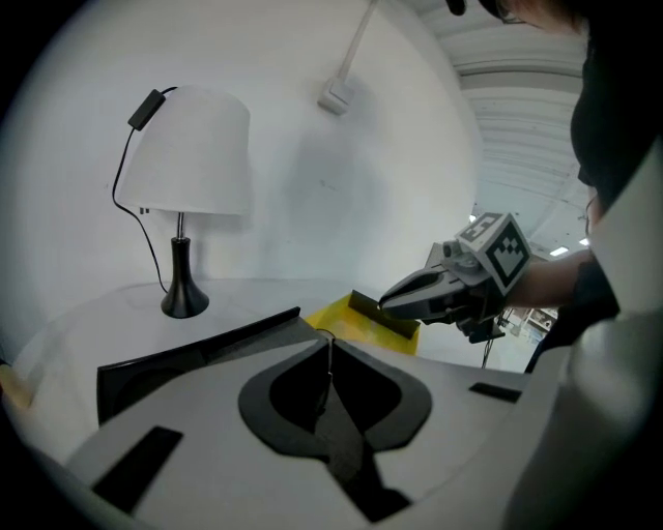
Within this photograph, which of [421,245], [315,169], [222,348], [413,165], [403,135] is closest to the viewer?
[222,348]

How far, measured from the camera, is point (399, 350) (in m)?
0.30

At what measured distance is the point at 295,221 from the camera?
0.44 m

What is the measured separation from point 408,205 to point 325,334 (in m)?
0.73

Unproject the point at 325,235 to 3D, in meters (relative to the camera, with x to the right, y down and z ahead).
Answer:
(-0.016, -0.091, 0.515)

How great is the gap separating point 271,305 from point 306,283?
176 millimetres

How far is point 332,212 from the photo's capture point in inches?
19.57

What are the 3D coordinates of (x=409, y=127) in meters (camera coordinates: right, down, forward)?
(0.360, -0.615, 0.531)

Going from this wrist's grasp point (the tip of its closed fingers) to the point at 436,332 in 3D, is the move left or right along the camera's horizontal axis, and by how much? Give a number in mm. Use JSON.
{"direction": "right", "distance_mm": 313}

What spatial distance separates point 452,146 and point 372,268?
1089 millimetres

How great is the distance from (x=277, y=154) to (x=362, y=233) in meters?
0.40

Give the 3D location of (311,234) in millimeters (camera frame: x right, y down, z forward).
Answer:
(-61, -90, 485)

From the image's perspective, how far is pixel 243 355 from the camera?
0.14 meters

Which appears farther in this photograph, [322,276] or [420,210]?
[420,210]

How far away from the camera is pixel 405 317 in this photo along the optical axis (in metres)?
0.17

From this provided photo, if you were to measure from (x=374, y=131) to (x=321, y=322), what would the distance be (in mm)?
645

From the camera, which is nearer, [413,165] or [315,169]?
[315,169]

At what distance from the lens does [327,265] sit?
566 mm

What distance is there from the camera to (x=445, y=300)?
0.15 meters

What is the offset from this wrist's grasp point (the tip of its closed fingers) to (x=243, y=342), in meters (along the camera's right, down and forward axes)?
(-0.111, 0.041, 0.050)

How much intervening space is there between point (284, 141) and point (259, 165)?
0.09 m

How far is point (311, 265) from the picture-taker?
1.729ft

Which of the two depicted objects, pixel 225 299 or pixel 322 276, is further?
pixel 322 276

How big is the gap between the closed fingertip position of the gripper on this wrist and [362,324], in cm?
27.9

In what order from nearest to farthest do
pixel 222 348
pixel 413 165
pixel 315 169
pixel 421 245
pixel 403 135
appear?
pixel 222 348 < pixel 315 169 < pixel 403 135 < pixel 413 165 < pixel 421 245

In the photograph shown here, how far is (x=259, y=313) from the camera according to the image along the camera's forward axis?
307mm

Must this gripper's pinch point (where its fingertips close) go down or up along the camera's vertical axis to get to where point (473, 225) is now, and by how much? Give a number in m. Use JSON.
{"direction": "up", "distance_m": 0.103}
